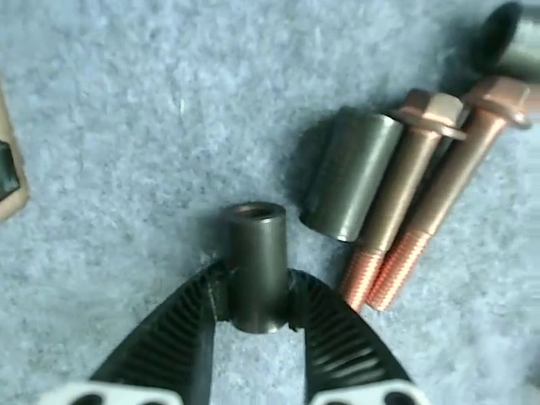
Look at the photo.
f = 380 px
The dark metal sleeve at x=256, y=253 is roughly 0.6 in across.
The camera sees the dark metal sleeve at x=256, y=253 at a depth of 3.9 in.
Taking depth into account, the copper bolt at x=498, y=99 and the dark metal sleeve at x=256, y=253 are 2.8 in apart.
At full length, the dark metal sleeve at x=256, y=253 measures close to 1.4 in.
